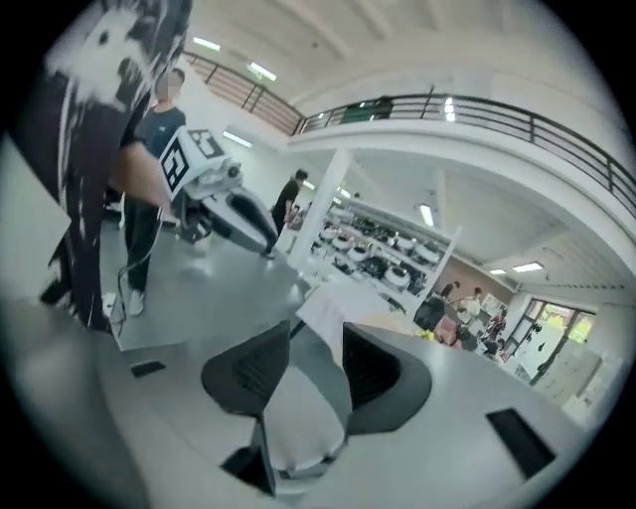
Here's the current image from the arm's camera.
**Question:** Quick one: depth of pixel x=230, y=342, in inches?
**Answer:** Around 42.1 inches

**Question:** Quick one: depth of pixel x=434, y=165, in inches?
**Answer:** Around 59.2 inches

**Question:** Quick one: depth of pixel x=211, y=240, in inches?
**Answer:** Around 91.8 inches

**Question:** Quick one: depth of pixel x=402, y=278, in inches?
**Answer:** Around 66.0 inches

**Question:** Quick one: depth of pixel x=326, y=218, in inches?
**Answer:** Around 106.1 inches

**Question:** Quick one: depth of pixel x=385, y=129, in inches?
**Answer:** Around 70.6 inches

